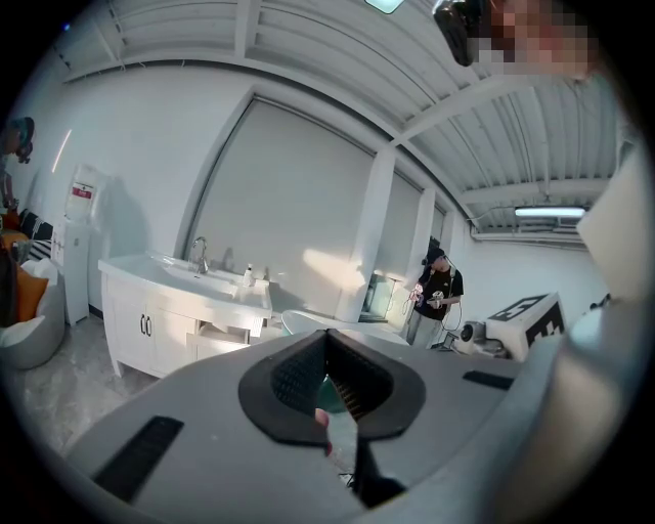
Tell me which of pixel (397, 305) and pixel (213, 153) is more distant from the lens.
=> pixel (397, 305)
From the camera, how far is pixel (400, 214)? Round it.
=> around 1.9 metres
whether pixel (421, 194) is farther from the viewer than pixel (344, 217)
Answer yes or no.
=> yes
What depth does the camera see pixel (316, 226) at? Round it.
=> around 1.4 metres
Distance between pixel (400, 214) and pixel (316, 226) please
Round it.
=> around 1.2 metres
